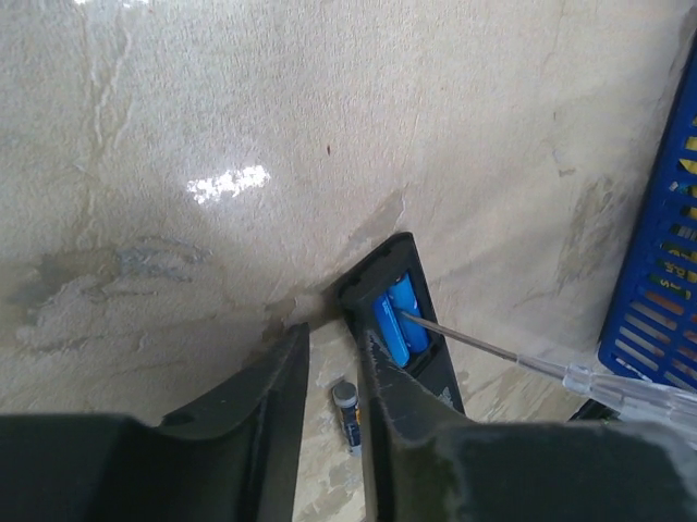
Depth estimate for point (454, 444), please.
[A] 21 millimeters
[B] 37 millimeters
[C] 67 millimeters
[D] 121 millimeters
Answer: B
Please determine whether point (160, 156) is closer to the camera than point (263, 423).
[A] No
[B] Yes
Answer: A
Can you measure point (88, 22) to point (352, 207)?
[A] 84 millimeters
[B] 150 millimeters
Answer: A
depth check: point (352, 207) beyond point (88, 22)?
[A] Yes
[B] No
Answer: A
